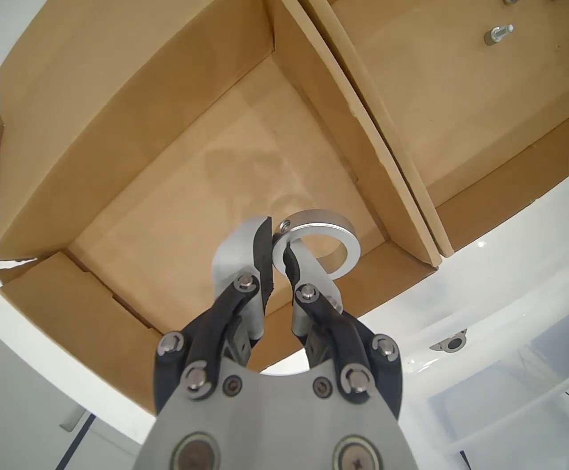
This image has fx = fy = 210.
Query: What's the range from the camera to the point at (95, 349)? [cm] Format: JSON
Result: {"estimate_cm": 20.3}
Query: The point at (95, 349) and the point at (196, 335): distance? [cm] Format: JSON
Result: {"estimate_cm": 22.1}
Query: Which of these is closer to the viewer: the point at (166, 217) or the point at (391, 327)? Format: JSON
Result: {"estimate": "point at (166, 217)"}
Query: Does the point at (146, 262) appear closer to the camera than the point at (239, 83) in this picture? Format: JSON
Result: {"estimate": false}
